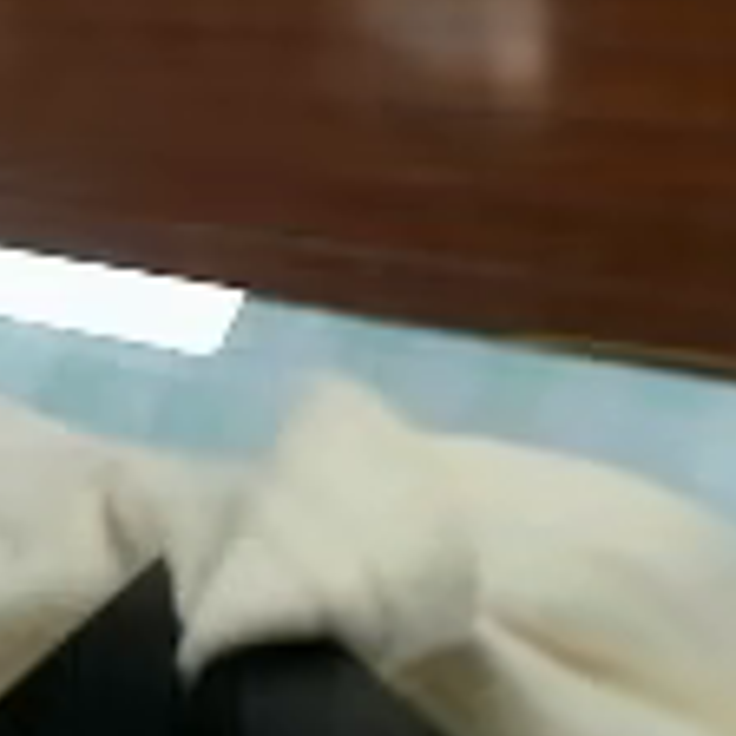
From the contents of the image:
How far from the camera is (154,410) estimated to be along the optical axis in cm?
78.6

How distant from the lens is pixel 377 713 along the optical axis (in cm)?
14.9

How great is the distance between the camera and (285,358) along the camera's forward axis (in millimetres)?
789

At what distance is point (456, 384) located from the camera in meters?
0.760

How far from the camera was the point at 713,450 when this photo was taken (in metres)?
0.716

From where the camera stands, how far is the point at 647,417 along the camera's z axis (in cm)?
73.0

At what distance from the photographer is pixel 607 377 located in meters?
0.745

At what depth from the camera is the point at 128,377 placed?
0.801 m
